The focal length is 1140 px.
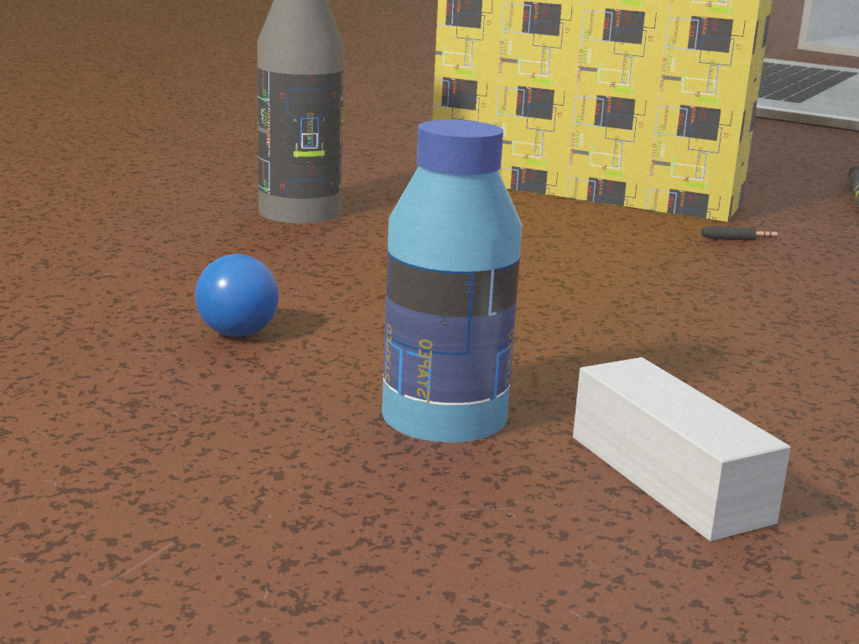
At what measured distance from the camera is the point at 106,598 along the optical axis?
0.318m

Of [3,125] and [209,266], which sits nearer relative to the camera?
[209,266]

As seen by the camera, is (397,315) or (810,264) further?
(810,264)

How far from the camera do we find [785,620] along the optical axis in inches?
12.75

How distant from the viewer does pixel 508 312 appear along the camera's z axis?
41.1 cm

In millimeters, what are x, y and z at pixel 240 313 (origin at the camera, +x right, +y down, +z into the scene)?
(-80, -4, 484)

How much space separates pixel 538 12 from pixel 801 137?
0.373 m

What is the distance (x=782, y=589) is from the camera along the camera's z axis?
13.32 inches

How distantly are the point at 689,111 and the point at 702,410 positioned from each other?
0.367m

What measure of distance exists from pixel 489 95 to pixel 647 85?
0.106 meters

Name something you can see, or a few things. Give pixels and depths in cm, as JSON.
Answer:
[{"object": "bottle", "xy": [451, 288], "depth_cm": 39.6}, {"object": "block", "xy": [681, 447], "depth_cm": 36.8}]

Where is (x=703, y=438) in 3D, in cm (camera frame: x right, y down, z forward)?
(8.7, 3.7, 36.5)

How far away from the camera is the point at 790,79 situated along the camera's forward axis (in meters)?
1.232

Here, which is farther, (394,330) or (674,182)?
(674,182)

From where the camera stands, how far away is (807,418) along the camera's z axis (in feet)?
1.480

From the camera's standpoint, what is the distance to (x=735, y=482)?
1.170ft

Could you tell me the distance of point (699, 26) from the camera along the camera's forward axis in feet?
2.263

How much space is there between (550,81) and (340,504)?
437mm
